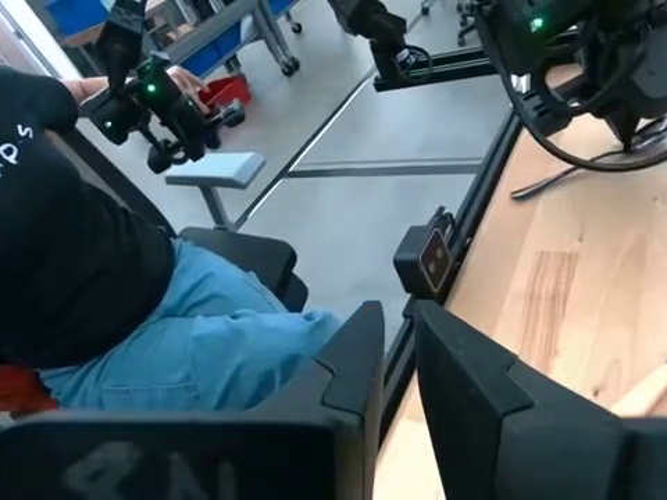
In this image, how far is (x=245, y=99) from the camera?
3217 millimetres

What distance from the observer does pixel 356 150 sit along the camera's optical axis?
2.289 metres

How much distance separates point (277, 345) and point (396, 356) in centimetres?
12.5

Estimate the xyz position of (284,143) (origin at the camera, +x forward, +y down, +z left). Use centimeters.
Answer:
(256.5, -59.7, 27.3)

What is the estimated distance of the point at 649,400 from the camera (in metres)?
0.263

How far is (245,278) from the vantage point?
2.027 ft

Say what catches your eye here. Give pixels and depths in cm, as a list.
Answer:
- seated person (36, 238): 46.7 cm

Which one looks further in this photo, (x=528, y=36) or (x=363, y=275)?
(x=363, y=275)

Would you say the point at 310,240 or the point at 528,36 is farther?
the point at 310,240

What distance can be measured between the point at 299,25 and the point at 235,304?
4.011 meters

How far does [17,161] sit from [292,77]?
310.7 centimetres

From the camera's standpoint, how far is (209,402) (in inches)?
17.25

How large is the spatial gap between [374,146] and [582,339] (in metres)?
2.012

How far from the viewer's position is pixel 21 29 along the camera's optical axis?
284.7 cm

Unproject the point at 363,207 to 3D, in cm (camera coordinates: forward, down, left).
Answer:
(188.3, -17.6, -12.6)

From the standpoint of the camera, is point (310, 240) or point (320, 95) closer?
point (310, 240)

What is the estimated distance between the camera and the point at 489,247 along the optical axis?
40.9 centimetres

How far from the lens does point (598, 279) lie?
0.339 meters
